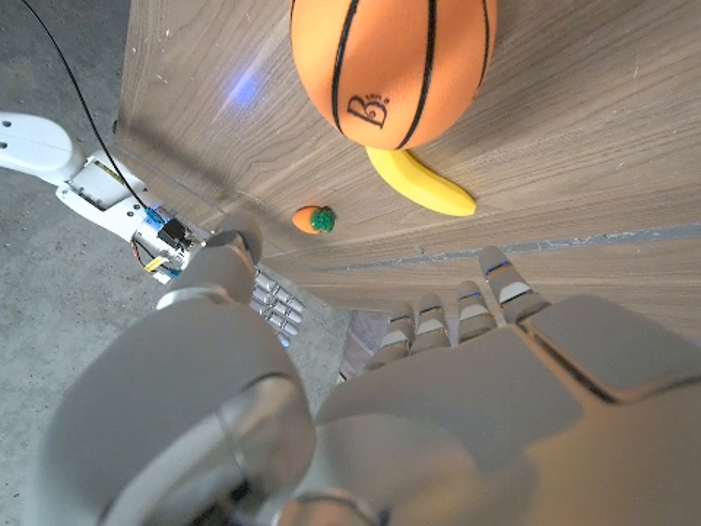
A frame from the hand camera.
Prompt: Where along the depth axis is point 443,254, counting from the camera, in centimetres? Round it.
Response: The depth is 52 cm.

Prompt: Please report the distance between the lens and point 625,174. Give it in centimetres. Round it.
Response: It's about 27 cm away.

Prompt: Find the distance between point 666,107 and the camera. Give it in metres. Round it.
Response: The depth is 0.21 m.

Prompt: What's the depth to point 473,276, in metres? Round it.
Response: Close to 0.54 m.

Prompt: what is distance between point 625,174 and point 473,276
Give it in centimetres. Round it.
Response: They're about 29 cm apart.

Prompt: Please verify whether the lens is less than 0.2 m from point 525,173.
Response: Nope

